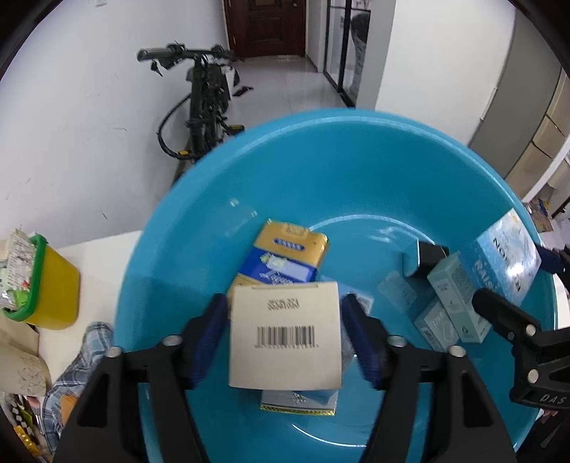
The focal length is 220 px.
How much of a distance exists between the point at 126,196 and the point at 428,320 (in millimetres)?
1005

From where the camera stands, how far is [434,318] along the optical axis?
149mm

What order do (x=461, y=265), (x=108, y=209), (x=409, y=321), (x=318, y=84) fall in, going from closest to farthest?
(x=461, y=265), (x=409, y=321), (x=108, y=209), (x=318, y=84)

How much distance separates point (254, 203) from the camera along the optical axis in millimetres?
163

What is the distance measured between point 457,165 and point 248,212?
19.6cm

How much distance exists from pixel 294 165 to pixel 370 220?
97 mm

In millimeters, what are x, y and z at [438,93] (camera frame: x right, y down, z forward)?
(958, -916, 868)

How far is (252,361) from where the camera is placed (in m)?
0.087

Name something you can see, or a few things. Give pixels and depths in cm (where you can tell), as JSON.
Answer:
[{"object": "plaid cloth", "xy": [78, 356]}, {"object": "big blue basin", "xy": [356, 170], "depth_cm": 18.3}, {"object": "black box", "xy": [427, 256], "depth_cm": 16.6}, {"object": "white barcode box", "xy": [285, 338], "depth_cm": 9.1}]

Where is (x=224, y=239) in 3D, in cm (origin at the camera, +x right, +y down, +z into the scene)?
(-4.3, -0.1, 15.1)

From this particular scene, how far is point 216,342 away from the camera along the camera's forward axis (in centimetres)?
9.1

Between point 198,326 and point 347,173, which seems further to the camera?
point 347,173

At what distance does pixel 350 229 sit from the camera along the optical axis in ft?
0.676

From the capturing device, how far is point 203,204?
0.129 metres

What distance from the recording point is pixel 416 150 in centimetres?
16.2

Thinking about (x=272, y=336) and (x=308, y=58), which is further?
(x=308, y=58)

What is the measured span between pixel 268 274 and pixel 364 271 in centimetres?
9.4

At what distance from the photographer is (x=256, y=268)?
0.157 metres
